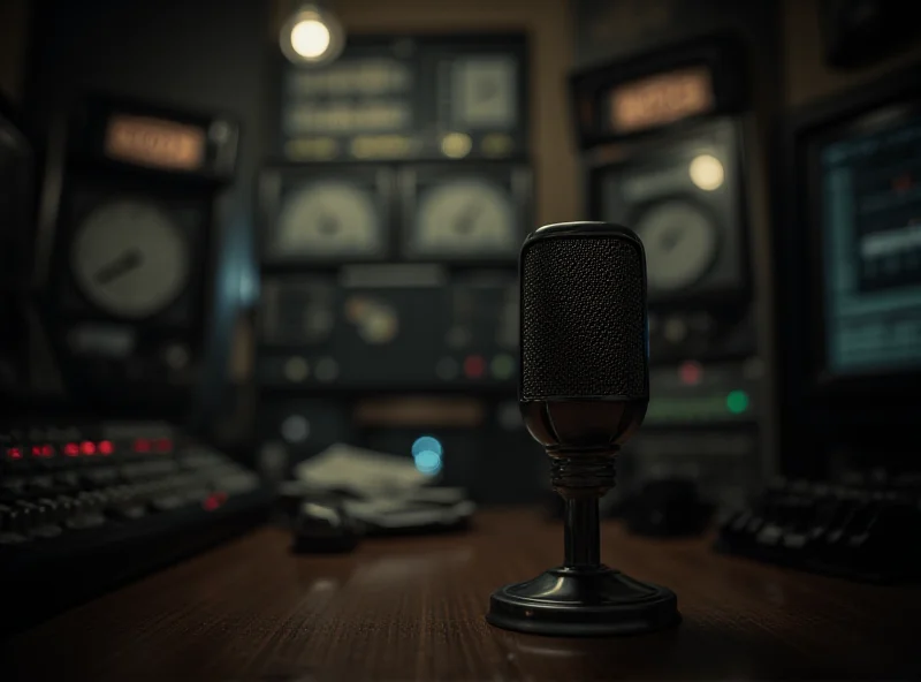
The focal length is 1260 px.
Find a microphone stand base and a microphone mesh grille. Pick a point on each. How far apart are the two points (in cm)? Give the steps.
Microphone stand base: at (583, 605), depth ≈ 69.3 cm
Microphone mesh grille: at (583, 319), depth ≈ 71.1 cm
Difference across the image ≈ 15.8 cm
Depth difference = 71.1 − 69.3 = 1.8 cm
Total distance = √(difference across the image² + depth difference²) = √(15.8² + 1.8²) = 15.9 cm
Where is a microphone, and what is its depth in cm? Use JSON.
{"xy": [583, 419], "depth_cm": 70.6}
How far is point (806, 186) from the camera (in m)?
1.06
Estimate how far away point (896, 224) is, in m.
0.98
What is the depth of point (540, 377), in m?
0.72
